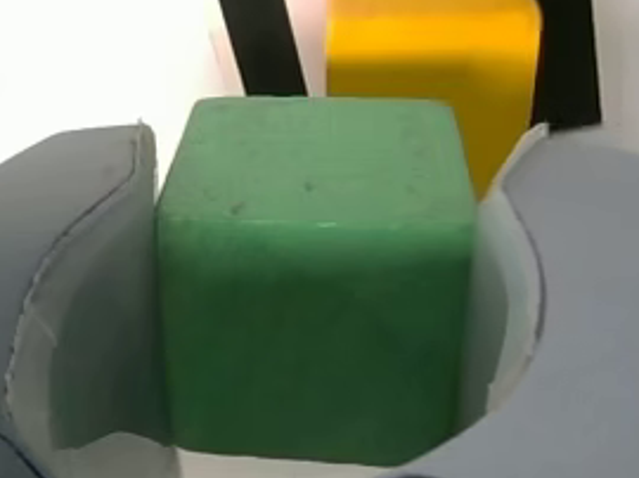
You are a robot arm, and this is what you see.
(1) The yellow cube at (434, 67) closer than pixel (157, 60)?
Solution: Yep.
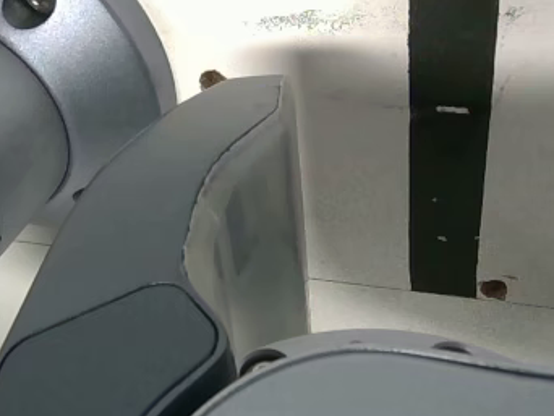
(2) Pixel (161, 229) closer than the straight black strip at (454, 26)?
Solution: Yep.
